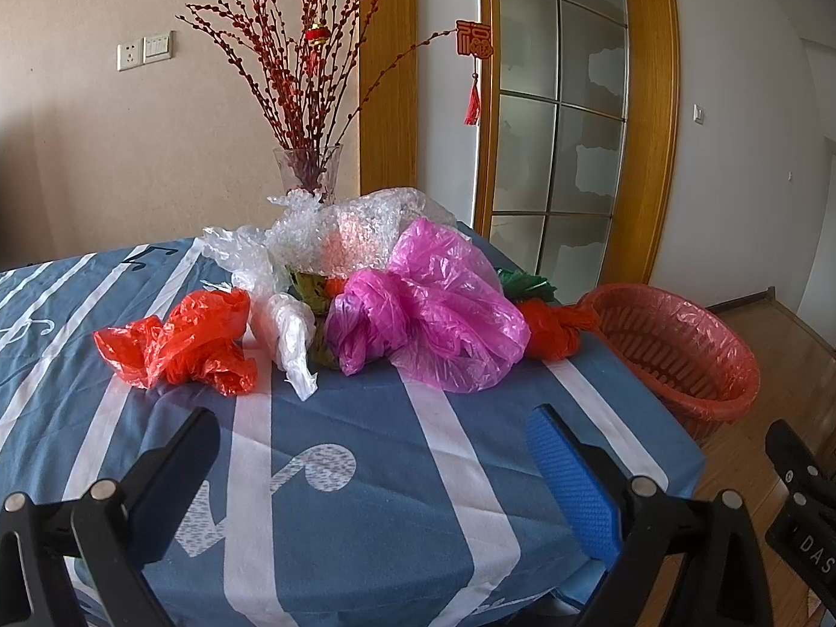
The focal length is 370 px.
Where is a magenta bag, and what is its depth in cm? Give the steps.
Pixel: (446, 324)
Edges: (378, 271), (478, 389)
Apparent size = sqrt((478 - 378)**2 + (389 - 271)**2) = 155 px
Physical size ~ 12.0 cm
Distance = focal length * physical size / apparent size = 370 * 12.0 / 155 = 28.6 cm
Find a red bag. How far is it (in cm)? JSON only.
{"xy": [195, 346], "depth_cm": 24.3}
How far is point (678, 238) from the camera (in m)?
1.349
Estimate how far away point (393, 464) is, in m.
0.223
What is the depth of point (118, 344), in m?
0.269
